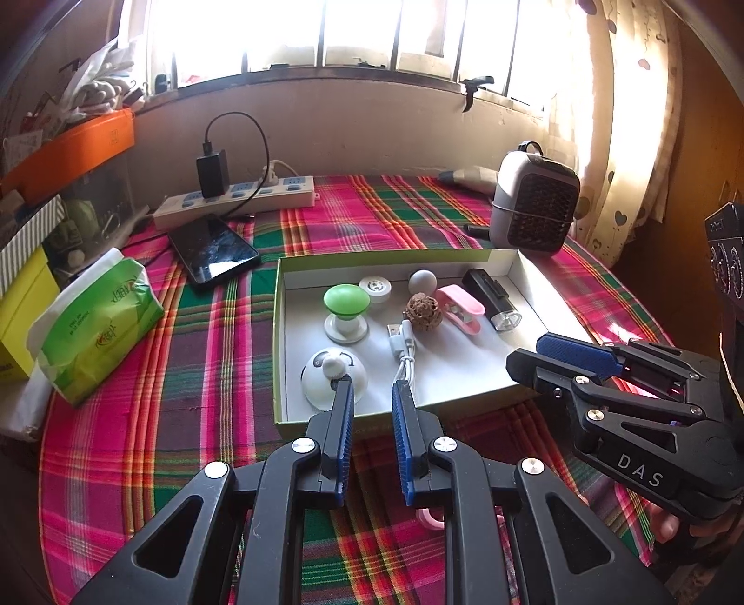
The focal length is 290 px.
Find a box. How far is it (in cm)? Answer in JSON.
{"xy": [463, 379], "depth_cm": 19.7}
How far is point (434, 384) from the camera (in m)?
0.193
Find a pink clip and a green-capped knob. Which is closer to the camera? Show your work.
Pink clip: at (458, 305), depth ≈ 22.1 cm
Green-capped knob: at (347, 301), depth ≈ 20.0 cm
Depths: 20.0 < 22.1
Answer: green-capped knob
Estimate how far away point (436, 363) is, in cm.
20.6
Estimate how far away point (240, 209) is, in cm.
35.3
